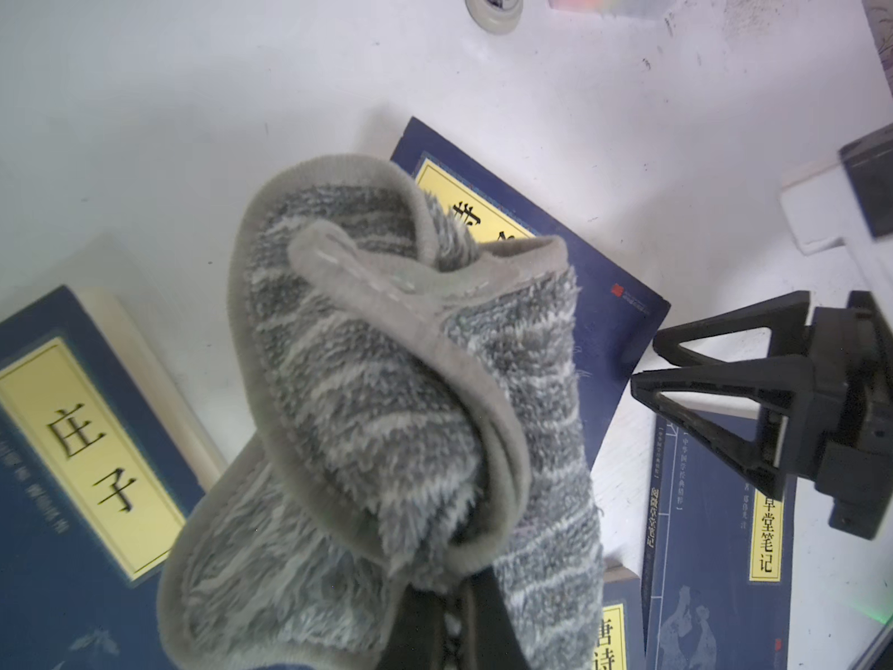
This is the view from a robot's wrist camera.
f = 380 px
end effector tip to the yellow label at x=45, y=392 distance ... 16.5 centimetres
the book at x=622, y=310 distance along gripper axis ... 15.4 centimetres
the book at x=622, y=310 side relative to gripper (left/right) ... Right
